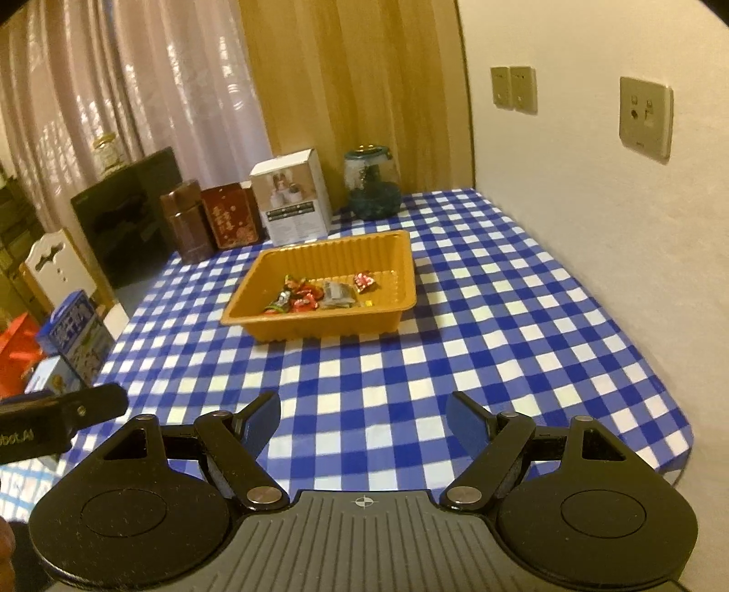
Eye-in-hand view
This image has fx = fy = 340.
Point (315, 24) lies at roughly 56 centimetres from the camera.
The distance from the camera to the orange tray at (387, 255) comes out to 58 centimetres.
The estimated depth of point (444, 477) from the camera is 29 centimetres.
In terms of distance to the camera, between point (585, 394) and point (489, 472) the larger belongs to point (585, 394).
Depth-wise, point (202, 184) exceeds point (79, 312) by 72 centimetres.
